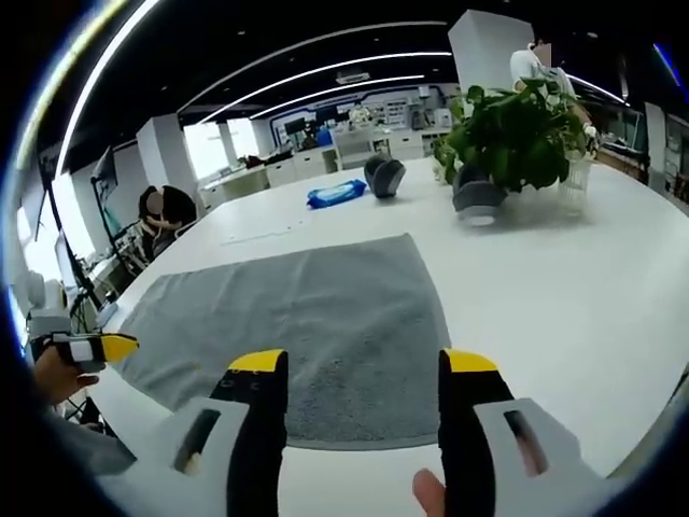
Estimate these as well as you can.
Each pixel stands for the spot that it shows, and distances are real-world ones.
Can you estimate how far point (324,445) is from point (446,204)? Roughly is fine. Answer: about 51 cm
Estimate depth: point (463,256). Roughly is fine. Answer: about 32 cm
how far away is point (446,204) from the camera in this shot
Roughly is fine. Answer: about 49 cm
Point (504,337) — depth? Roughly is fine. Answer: about 19 cm
